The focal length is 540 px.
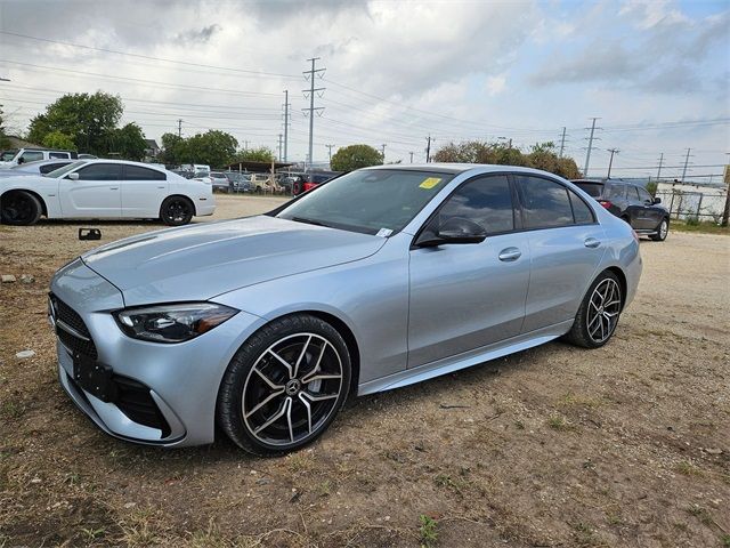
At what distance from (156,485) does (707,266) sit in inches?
436

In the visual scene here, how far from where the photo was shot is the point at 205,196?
39.5ft

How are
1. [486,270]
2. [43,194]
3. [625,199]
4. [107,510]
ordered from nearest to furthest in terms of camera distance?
[107,510], [486,270], [43,194], [625,199]

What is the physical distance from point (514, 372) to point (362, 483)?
1872mm

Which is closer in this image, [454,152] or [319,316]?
[319,316]

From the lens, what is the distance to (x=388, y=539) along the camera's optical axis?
7.00 feet

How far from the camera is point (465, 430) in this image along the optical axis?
3.04 metres

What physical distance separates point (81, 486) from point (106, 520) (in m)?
0.29

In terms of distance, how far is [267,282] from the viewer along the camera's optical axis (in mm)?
2514

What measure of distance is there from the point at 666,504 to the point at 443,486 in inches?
40.4

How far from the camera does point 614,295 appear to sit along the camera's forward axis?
4.66 meters

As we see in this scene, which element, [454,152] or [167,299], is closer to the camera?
[167,299]

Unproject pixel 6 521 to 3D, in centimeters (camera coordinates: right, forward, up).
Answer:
(-140, 210, -96)

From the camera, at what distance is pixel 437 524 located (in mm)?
2232

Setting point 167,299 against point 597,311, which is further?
point 597,311

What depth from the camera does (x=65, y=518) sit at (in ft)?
7.05

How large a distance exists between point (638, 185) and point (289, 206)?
13.6 metres

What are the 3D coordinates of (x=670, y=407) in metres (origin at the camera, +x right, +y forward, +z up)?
(2.01, 3.55, -0.87)

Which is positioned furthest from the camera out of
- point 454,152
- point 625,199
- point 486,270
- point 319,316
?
point 454,152

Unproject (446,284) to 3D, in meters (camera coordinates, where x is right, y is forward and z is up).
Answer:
(0.48, 3.16, -0.06)

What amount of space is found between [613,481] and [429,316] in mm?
1230

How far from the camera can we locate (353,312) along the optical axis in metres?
2.73

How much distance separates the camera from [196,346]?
90.4 inches
